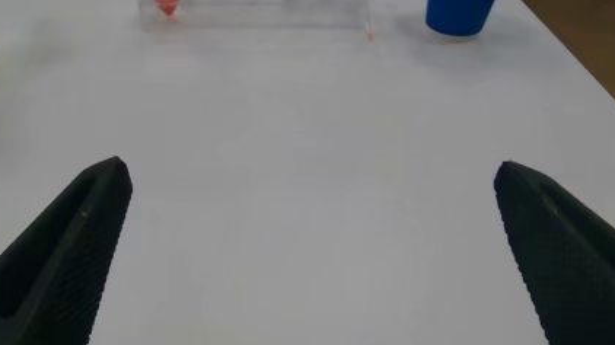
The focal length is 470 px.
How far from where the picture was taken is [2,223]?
288mm

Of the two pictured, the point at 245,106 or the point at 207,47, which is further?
the point at 207,47

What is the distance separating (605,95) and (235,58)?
33.9 cm

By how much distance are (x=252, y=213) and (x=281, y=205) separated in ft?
0.068

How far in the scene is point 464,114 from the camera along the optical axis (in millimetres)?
408

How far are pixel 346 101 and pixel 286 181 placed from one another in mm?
114

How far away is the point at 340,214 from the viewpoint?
0.312 m

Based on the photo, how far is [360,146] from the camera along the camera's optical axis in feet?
1.209

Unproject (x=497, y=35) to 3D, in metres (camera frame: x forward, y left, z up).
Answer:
(0.521, -0.201, 0.145)

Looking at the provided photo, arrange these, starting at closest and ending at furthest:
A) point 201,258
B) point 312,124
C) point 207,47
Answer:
1. point 201,258
2. point 312,124
3. point 207,47

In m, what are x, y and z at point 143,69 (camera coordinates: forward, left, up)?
(0.440, 0.154, 0.097)

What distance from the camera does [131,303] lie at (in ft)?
0.829

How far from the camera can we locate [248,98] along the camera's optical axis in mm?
410

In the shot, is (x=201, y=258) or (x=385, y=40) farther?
(x=385, y=40)

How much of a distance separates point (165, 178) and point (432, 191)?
0.613 ft

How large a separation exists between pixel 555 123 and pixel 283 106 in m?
0.226

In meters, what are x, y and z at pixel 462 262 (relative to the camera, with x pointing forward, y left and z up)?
(0.290, -0.093, -0.055)

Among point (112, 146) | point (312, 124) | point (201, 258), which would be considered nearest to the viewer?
point (201, 258)

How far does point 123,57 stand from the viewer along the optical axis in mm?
455

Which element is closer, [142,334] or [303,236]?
[142,334]

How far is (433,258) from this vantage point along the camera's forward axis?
29.0 centimetres

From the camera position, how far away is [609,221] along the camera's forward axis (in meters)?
0.326

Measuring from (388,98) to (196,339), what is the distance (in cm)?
26.8
